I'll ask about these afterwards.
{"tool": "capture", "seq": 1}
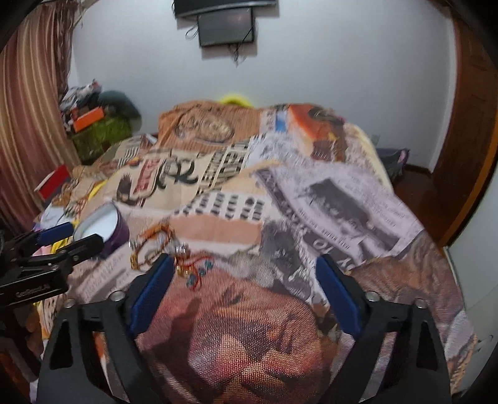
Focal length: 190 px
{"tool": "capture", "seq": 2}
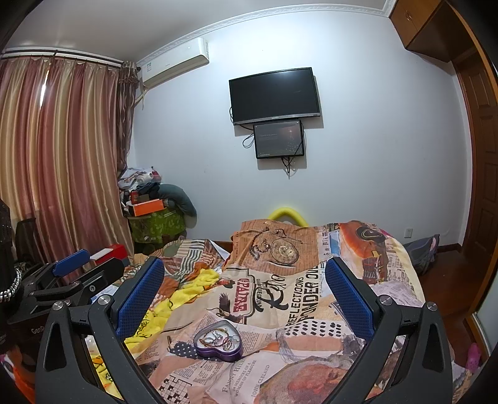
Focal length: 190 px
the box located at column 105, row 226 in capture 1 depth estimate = 9.8 in.
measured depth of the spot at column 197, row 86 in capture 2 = 63.5 in.
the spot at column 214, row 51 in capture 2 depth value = 57.3 in.
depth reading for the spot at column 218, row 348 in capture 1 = 3.9 in.
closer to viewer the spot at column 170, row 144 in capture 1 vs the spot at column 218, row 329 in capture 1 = The spot at column 218, row 329 in capture 1.
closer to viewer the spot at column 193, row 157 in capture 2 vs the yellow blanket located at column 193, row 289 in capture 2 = The yellow blanket located at column 193, row 289 in capture 2.
